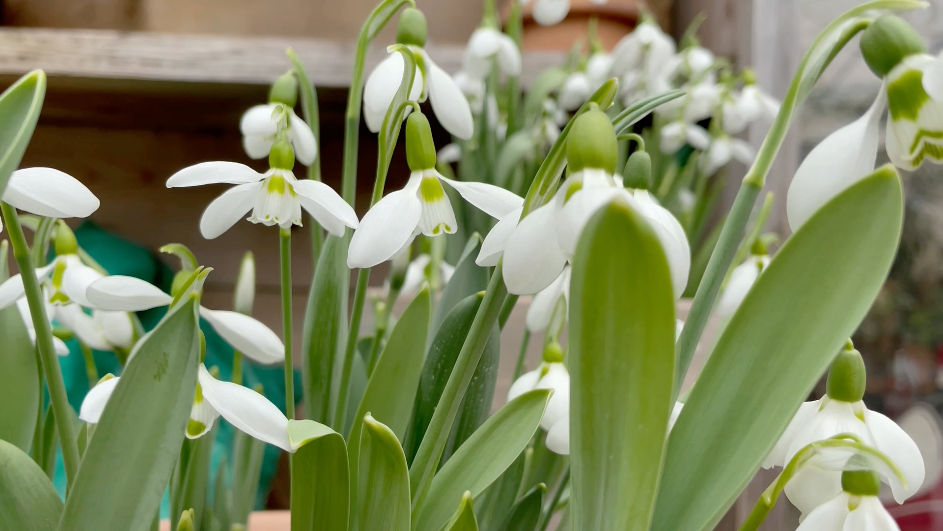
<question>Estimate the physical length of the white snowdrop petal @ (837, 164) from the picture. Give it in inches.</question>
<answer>1.1 inches</answer>
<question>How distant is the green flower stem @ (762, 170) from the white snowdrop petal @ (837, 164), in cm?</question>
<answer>1.3 centimetres</answer>
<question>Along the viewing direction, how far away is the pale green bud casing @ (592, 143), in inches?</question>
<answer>5.5 inches</answer>
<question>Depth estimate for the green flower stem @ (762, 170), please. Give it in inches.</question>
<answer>6.4 inches</answer>
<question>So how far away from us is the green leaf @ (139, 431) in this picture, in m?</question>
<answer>0.152 metres</answer>
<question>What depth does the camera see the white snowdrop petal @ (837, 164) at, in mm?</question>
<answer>155 millimetres</answer>
